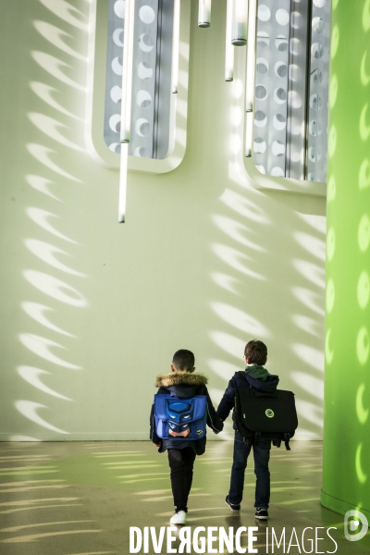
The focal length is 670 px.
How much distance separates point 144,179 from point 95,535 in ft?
17.8

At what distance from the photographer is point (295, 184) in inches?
363

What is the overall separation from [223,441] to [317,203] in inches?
139

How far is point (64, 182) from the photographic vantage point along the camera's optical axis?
810 centimetres

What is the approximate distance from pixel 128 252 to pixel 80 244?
609mm

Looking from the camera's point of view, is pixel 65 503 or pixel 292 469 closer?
pixel 65 503

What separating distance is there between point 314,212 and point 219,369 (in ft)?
8.58

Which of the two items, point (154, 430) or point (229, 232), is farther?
point (229, 232)

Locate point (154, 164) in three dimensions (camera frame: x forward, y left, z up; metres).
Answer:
(8.47, 0.38, 1.43)

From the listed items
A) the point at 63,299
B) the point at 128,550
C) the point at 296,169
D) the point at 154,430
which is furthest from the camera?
the point at 296,169

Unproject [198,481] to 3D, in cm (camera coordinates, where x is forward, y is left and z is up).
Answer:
(569, -11, -173)

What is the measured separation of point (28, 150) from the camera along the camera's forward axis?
797cm

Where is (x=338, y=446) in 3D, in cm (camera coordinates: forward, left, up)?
(462, -105, -116)

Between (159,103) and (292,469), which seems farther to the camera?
(159,103)

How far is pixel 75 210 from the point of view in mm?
8133

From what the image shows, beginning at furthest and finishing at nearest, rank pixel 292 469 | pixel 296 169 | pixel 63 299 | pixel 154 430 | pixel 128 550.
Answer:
pixel 296 169, pixel 63 299, pixel 292 469, pixel 154 430, pixel 128 550

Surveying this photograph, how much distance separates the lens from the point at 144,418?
27.2 feet

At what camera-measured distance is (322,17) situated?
32.4 feet

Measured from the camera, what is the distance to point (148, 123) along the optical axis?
8.83 metres

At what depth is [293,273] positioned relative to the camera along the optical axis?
9.20 metres

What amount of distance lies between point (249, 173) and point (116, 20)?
8.55 feet

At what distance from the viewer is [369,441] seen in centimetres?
420

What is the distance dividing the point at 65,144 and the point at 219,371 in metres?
3.45
